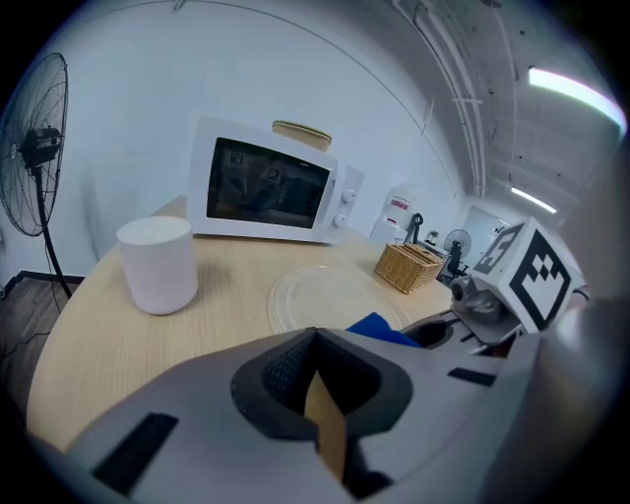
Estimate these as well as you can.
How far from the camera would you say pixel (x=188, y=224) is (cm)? 14.1 centimeters
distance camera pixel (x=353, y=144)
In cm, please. 108.0 centimeters
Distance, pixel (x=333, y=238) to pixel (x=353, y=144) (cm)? 110.7 centimeters
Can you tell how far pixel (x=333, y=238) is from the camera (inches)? 18.8 inches
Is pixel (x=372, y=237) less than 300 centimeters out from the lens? Yes
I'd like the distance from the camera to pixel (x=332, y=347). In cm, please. 8.2 centimeters
